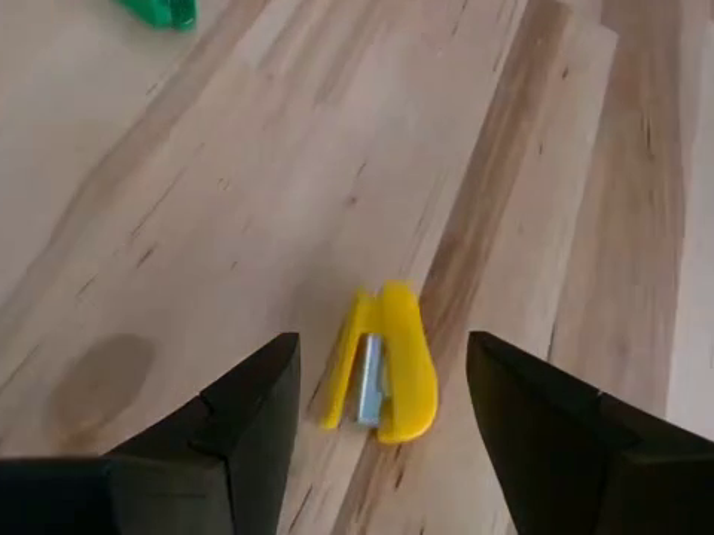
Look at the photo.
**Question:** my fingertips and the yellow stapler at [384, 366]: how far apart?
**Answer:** 1.1 centimetres

